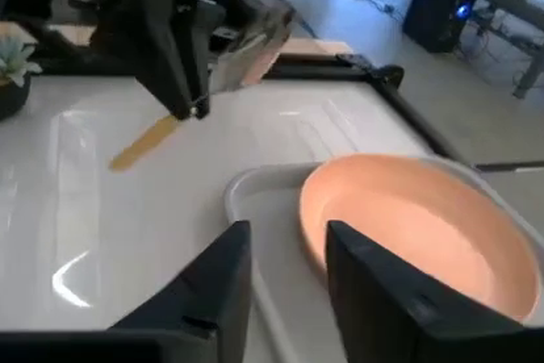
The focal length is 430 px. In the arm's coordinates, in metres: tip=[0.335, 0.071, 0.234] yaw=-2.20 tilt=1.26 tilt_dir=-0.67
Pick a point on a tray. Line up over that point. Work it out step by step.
Tray: at (262, 193)
Going straight down, the gripper lands: below the image
Offset right in the image ≈ 0.027 m
Offset up in the image ≈ 0.297 m
Image right, in the arm's axes = (cos(yaw), sin(yaw)) = (cos(-2.20), sin(-2.20)) = (-0.589, -0.808)
Image up, in the arm's axes = (-sin(yaw), cos(yaw)) = (0.808, -0.589)
Move = offset right × image right + offset up × image up = 0.027 × (-0.589, -0.808) + 0.297 × (0.808, -0.589) = (0.224, -0.197) m
Goal = tip + move = (0.335, 0.071) + (0.224, -0.197) = (0.559, -0.126) m
Length of the move = √(0.224² + (-0.197)²) = 0.298 m
Already lined up (within 0.02 m)? 0.298 ≥ 0.02, so no
